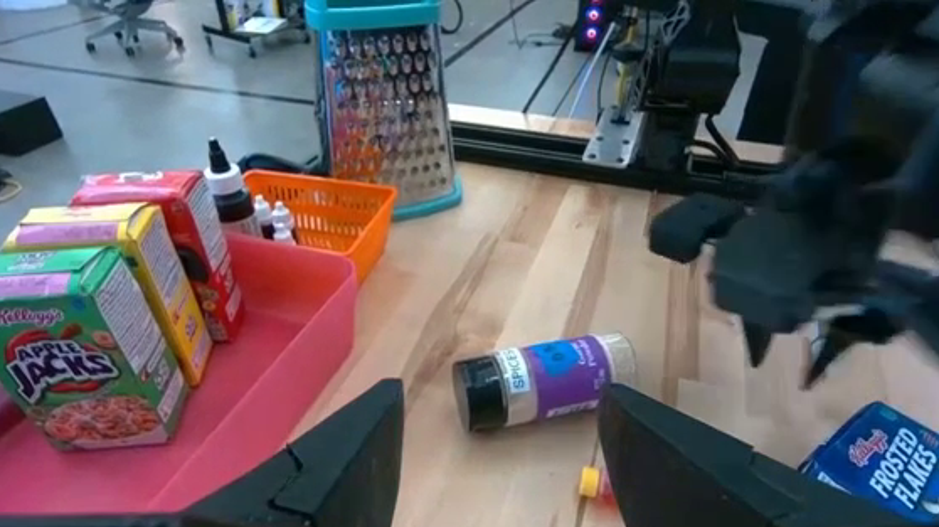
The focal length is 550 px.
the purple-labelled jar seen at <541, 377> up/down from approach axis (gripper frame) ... 96 millimeters down
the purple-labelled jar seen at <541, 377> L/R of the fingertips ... Right
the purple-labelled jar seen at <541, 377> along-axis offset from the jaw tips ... 197 millimeters
